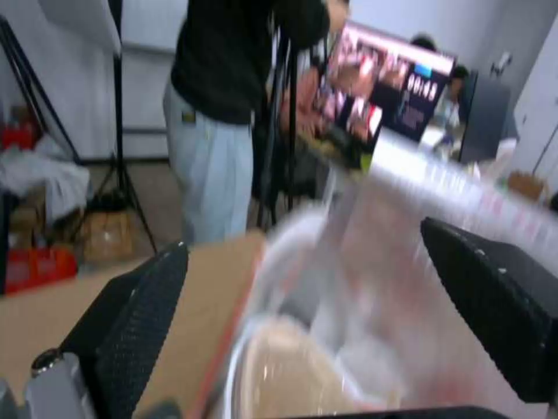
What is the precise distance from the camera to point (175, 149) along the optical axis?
959 millimetres

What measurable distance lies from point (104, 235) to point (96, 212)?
21.3cm

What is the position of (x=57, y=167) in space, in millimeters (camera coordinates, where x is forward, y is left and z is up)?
(1635, 1290, 229)

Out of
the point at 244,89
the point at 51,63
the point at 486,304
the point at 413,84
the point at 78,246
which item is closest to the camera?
the point at 486,304

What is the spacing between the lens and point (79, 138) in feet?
8.28

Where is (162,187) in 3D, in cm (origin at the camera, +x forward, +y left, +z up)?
(258.2, 106.6, 21.8)

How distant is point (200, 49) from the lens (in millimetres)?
847

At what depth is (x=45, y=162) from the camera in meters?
1.59

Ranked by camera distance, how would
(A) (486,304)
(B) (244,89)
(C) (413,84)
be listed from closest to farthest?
1. (A) (486,304)
2. (B) (244,89)
3. (C) (413,84)

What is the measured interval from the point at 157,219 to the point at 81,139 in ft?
3.39

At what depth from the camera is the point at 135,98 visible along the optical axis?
2.58 m

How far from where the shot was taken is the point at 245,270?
0.61 m

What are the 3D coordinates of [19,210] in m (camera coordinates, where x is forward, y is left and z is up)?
(1.456, 1.346, 0.038)

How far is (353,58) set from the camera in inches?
58.65

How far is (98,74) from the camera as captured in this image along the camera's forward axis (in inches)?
95.91

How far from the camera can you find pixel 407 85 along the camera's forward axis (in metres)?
1.33

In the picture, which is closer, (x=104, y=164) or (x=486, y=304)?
(x=486, y=304)

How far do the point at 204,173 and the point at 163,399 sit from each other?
656mm

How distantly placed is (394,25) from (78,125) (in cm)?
348.9

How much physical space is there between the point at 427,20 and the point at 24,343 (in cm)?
435.2

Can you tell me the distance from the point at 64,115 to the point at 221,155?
7.296 ft

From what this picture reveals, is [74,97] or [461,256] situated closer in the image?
[461,256]

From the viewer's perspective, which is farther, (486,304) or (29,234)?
(29,234)
